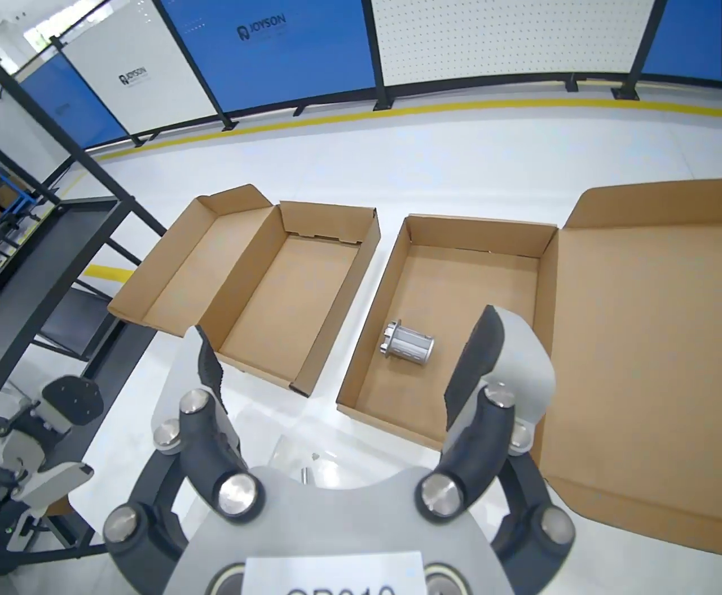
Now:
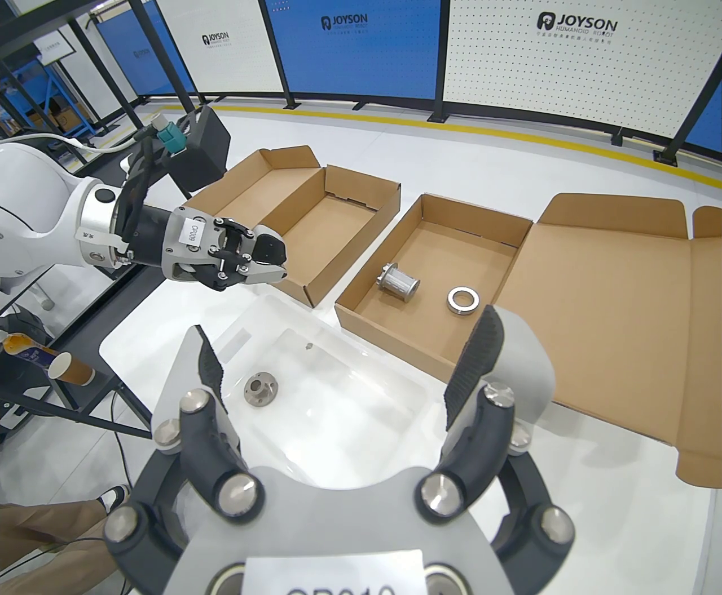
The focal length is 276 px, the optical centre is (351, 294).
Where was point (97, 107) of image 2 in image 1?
[35, 173]
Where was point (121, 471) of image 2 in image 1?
hidden
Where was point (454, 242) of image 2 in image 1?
[460, 266]
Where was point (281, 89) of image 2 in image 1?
[214, 111]
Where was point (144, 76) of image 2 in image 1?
[72, 131]
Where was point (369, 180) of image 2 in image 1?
[336, 210]
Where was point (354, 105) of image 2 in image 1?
[294, 110]
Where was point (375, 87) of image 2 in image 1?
[311, 88]
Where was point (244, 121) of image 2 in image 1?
[184, 154]
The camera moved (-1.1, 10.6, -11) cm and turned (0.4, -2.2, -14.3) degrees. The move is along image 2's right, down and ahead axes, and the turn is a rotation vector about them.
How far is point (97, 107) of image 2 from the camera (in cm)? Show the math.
Same point in image 1: (35, 173)
Lens distortion: too large to triangulate
Depth ~ 308.6 cm
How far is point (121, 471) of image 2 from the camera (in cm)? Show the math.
Same point in image 1: hidden, so can't triangulate
Depth ~ 90.5 cm
